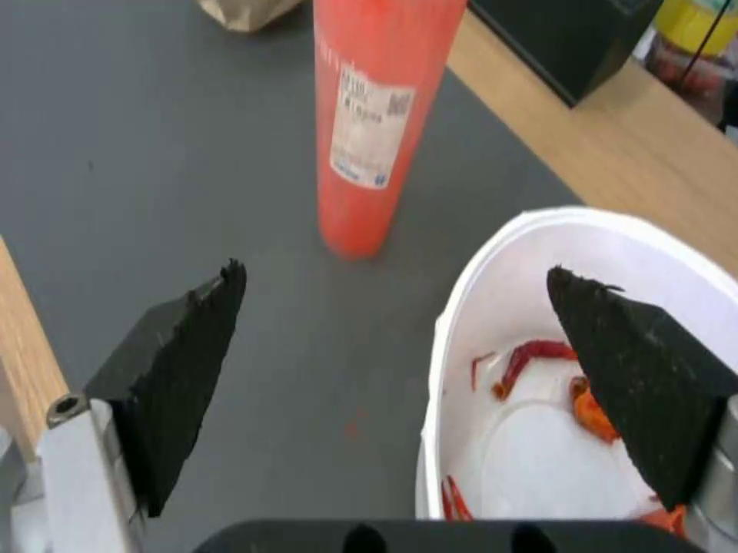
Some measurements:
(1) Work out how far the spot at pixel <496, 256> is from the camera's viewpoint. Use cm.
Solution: Depth: 20.5 cm.
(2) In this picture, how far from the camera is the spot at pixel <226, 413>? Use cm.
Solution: I'd say 22.9 cm.
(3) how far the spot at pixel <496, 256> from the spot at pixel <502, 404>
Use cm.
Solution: Roughly 9.8 cm.
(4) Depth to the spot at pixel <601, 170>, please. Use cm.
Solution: 38.9 cm or so.
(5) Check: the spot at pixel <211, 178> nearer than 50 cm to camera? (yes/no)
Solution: Yes
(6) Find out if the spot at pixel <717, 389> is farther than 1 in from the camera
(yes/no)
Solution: Yes
